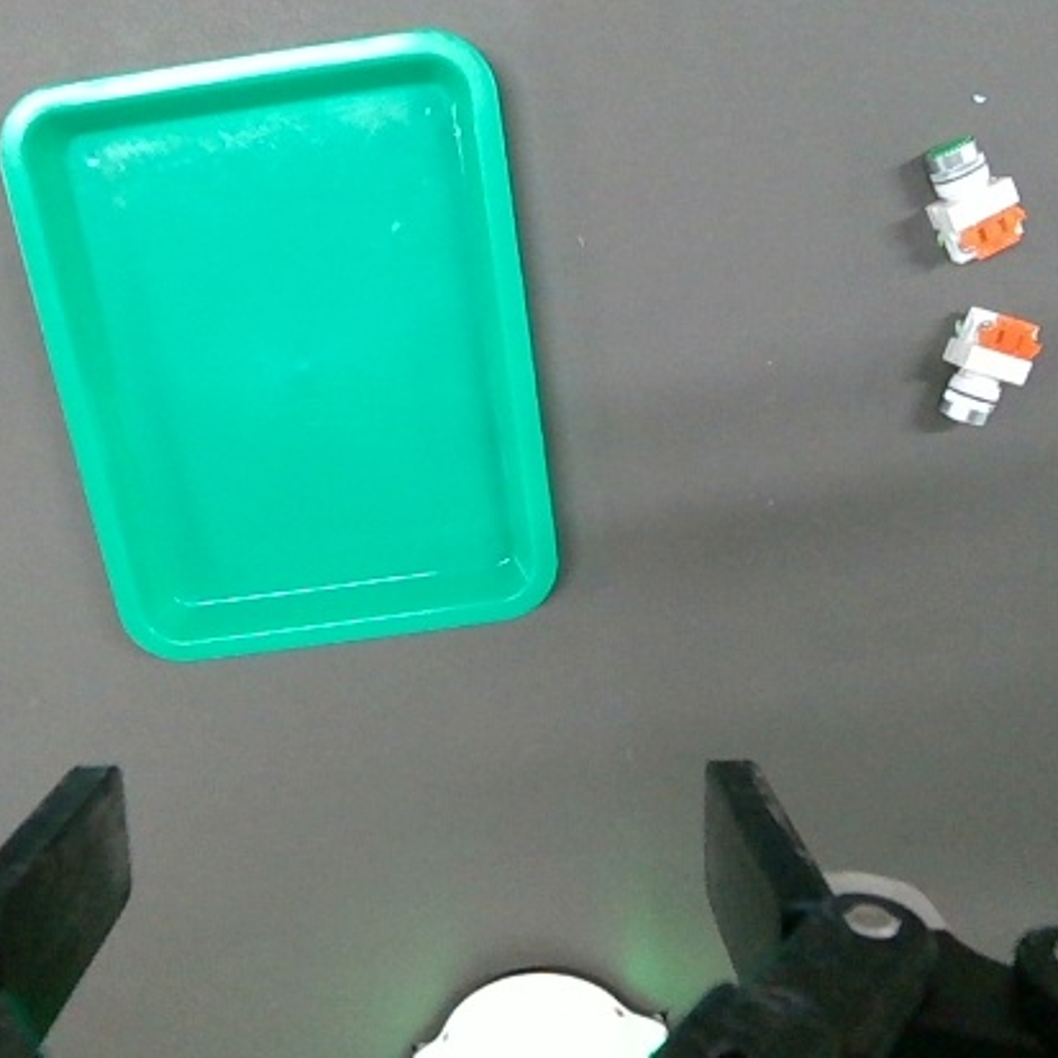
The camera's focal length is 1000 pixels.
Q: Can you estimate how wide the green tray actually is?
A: approximately 0.262 metres
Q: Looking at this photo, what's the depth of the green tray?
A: approximately 0.558 metres
